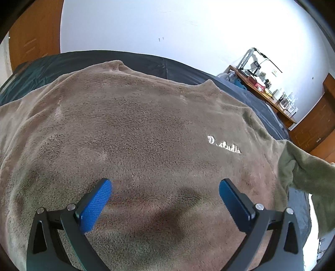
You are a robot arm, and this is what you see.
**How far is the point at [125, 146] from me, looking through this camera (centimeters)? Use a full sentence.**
The camera is separated from the point at [125, 146] by 13 centimeters.

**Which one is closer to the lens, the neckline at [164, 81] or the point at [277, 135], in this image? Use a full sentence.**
Between the point at [277, 135] and the neckline at [164, 81], the nearer to the camera turns out to be the neckline at [164, 81].

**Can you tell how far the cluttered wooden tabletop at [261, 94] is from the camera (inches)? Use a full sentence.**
The estimated depth of the cluttered wooden tabletop at [261, 94] from the camera is 40 inches.

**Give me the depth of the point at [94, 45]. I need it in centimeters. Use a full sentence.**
The range from the camera to the point at [94, 45] is 96 centimeters.

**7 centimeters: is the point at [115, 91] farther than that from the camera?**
Yes.

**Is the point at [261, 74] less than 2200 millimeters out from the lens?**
Yes.

